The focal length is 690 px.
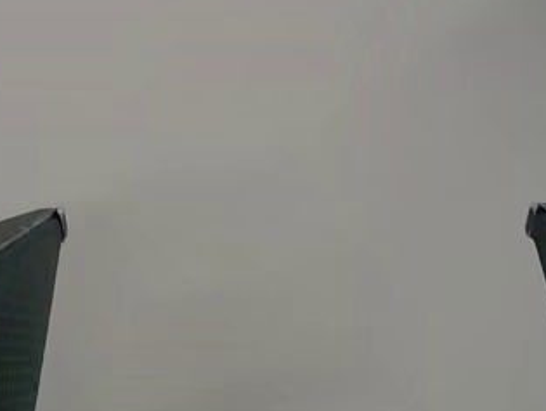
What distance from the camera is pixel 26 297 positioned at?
82 millimetres

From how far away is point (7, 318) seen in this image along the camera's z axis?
75 mm

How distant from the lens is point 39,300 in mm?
87

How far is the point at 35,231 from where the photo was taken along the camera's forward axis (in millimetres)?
87
